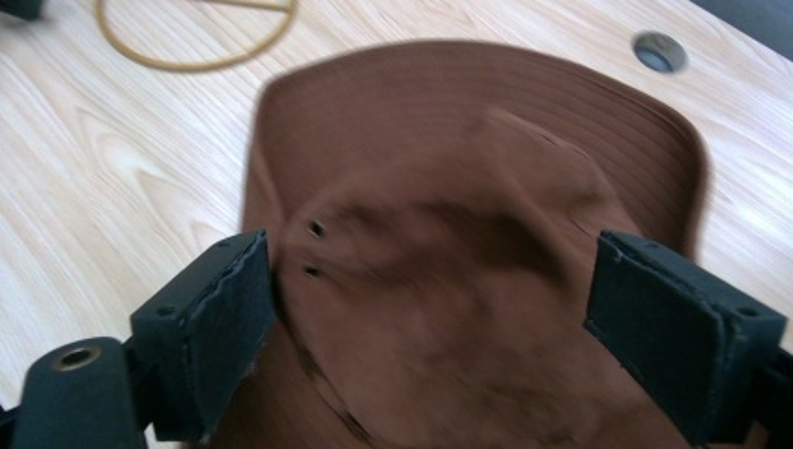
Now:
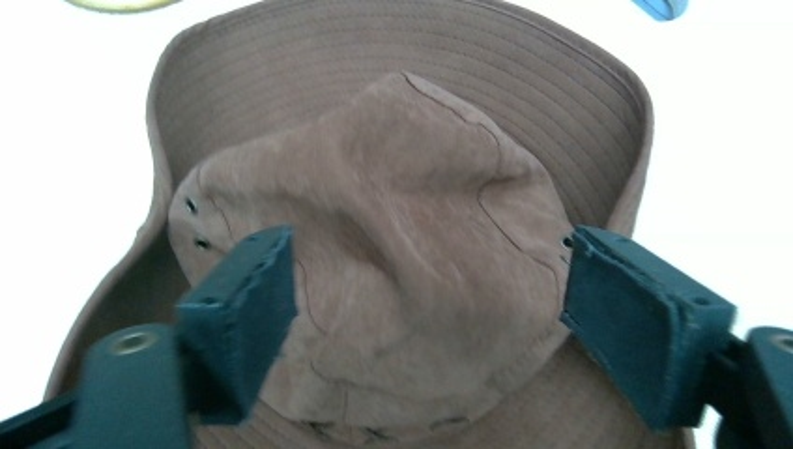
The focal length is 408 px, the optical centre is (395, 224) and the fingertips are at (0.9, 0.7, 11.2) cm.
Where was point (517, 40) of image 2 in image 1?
[565, 88]
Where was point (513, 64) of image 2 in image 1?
[562, 108]
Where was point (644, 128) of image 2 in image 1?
[694, 155]
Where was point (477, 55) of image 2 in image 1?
[530, 101]
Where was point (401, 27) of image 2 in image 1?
[460, 77]
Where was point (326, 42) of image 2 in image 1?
[391, 91]
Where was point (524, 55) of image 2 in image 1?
[573, 100]
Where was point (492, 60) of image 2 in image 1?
[544, 105]
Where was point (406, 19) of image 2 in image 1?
[465, 71]
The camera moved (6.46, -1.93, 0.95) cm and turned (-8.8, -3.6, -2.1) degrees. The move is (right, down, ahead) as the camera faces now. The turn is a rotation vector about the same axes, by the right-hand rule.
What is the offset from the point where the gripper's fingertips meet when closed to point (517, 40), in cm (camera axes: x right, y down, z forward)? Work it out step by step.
Same point in image 1: (565, 88)
Lens distortion: small
With the camera's turn undone = (565, 88) rotated by (8.8, 3.6, 2.1) degrees = (615, 16)
Parallax in x = 615 - 517 = 98 px
Pixels from centre = 615 - 395 = 220 px
Depth = (focal length · move right - pixels from centre · move ahead) / parallax = (408 · 6.46 - 220 · 0.95) / 98 = (2635.68 - 209) / 98 = 2426.68 / 98 = 24.8 cm
Right of the camera = (x - centre x) · depth / focal length = (517 - 395) · 24.8 / 408 = 7.4 cm
Down from the camera = (y - centre y) · depth / focal length = (40 - 224) · 24.8 / 408 = -11.2 cm
From the fingertips = (right, down, depth) - fingertips = (7.4, -11.2, 24.8) - (0.9, 0.7, 11.2) = (6.5, -11.9, 13.6) cm
Between the fingers? no
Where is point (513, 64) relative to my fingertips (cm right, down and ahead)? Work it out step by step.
Same point in image 1: (562, 108)
Lens distortion: small
With the camera's turn undone = (562, 108) rotated by (8.8, 3.6, 2.1) degrees = (609, 39)
Parallax in x = 609 - 513 = 96 px
Pixels from centre = 609 - 395 = 214 px
Depth = (focal length · move right - pixels from centre · move ahead) / parallax = (408 · 6.46 - 214 · 0.95) / 96 = (2635.68 - 203.3) / 96 = 2432.38 / 96 = 25.3 cm
Right of the camera = (x - centre x) · depth / focal length = (513 - 395) · 25.3 / 408 = 7.3 cm
Down from the camera = (y - centre y) · depth / focal length = (64 - 224) · 25.3 / 408 = -9.9 cm
From the fingertips = (right, down, depth) - fingertips = (7.3, -9.9, 25.3) - (0.9, 0.7, 11.2) = (6.4, -10.6, 14.1) cm
Between the fingers? no
